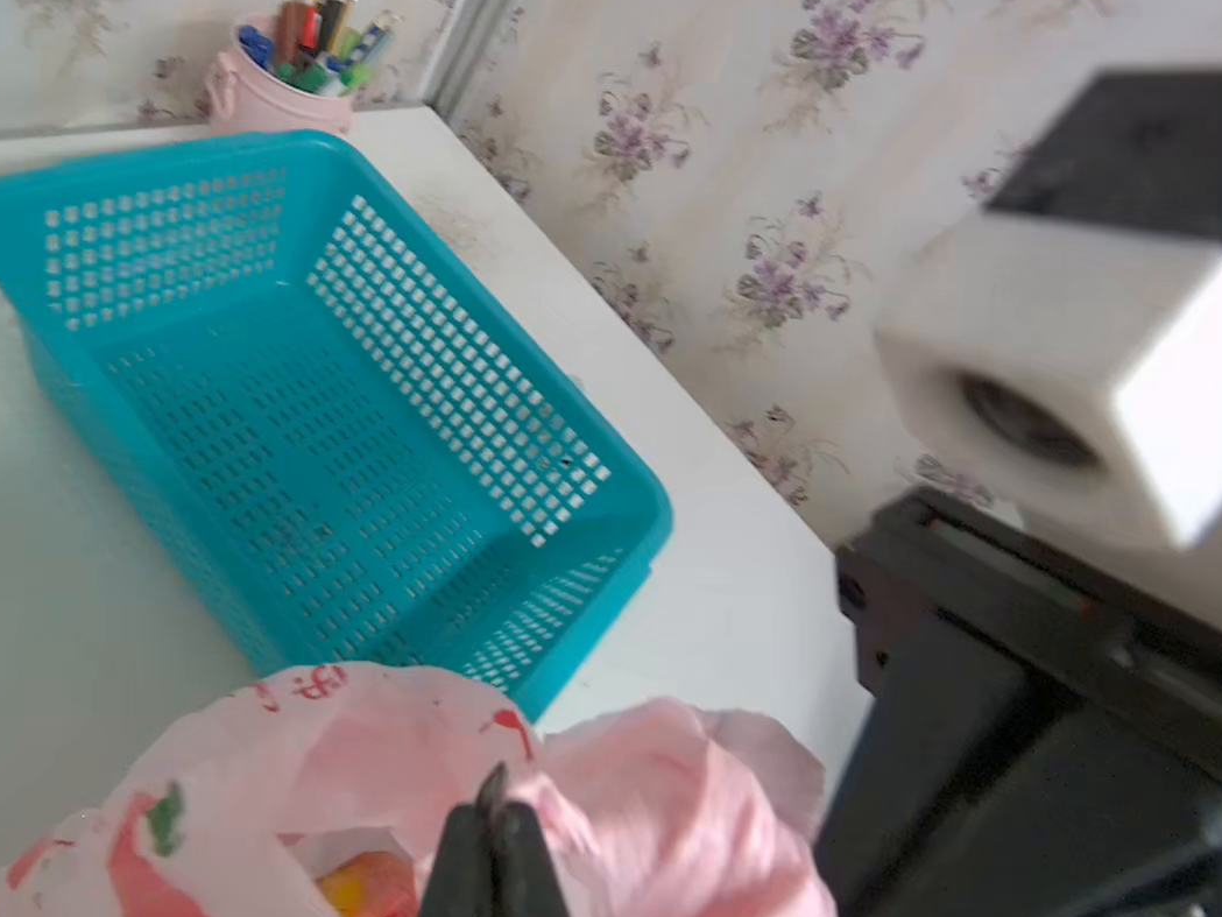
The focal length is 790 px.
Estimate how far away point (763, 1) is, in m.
0.71
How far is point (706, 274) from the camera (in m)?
0.82
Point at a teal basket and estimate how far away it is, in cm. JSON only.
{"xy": [396, 503], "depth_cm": 51.4}
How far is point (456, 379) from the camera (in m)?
0.54
